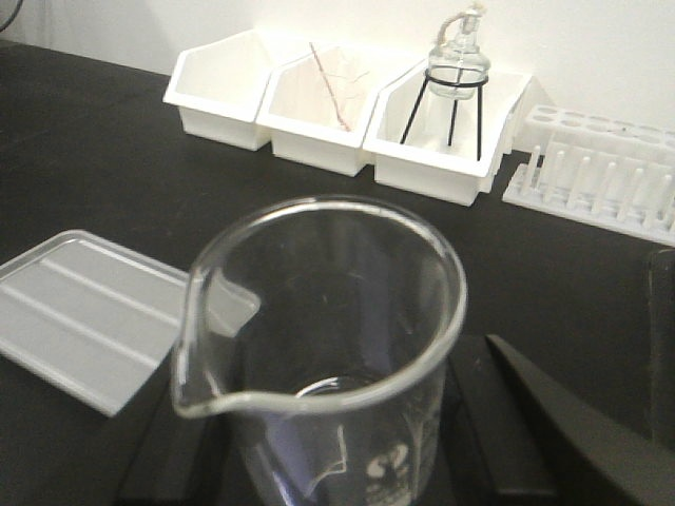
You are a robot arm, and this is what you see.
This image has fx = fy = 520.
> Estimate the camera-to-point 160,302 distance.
47.3 centimetres.
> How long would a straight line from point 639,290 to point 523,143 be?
32.0 centimetres.
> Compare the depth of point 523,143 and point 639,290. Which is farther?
Point 523,143.
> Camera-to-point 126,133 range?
79.1 centimetres.
